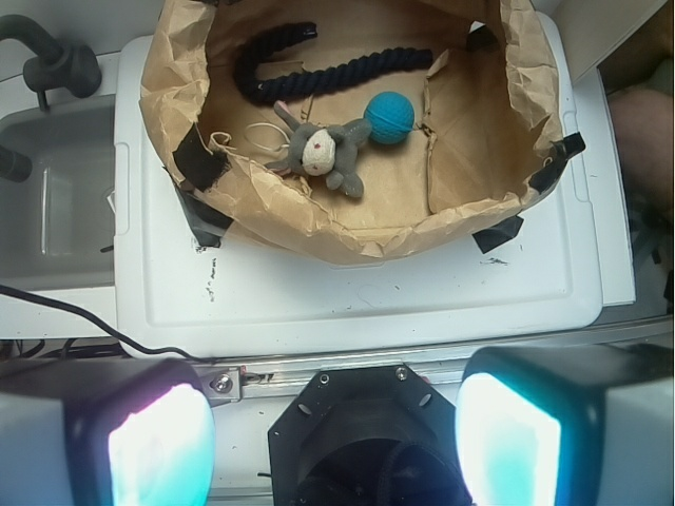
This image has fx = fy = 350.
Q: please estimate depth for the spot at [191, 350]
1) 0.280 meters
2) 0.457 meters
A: 1)
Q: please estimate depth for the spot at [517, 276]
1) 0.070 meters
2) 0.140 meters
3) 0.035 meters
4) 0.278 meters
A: 4)
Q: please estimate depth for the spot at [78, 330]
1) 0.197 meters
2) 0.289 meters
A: 2)
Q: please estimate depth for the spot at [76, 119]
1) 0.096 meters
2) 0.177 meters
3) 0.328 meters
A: 3)
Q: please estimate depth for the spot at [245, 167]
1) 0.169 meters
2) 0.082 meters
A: 1)
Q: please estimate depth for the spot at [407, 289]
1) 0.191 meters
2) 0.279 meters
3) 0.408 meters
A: 2)
